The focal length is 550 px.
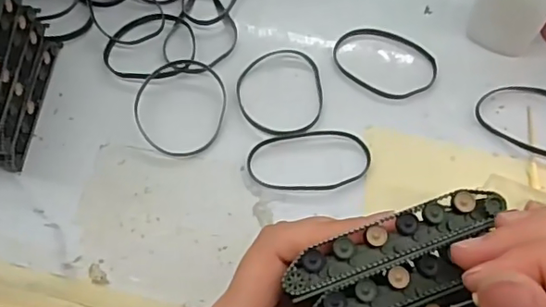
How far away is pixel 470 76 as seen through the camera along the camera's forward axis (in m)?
0.356

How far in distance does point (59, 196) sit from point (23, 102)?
0.062 meters

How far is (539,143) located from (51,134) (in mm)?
303

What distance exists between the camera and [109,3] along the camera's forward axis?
0.389 meters

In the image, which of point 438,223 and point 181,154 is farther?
point 181,154

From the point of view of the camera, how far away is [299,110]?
34.7 centimetres

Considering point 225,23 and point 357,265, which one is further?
point 225,23

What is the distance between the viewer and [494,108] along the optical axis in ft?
1.138

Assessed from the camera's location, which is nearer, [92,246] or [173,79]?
[92,246]

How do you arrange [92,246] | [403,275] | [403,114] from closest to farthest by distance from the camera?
[403,275] < [92,246] < [403,114]

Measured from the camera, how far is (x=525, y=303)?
0.521 feet

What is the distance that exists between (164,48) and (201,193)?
0.109 m

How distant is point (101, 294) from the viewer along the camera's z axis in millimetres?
295

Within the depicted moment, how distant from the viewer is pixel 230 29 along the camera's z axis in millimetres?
375

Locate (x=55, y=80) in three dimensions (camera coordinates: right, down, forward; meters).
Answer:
(-0.144, -0.048, 0.363)

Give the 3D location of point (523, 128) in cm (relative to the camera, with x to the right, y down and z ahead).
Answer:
(15.5, -1.5, 33.8)

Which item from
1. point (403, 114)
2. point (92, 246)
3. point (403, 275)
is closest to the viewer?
point (403, 275)

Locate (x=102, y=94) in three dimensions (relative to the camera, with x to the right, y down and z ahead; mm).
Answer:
(-111, -38, 356)

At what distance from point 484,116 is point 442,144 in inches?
1.37

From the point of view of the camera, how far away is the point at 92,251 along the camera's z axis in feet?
1.013

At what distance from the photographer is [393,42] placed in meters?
0.369

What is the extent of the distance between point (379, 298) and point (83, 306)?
0.166 metres

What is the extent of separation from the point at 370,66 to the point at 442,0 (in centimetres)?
8.1
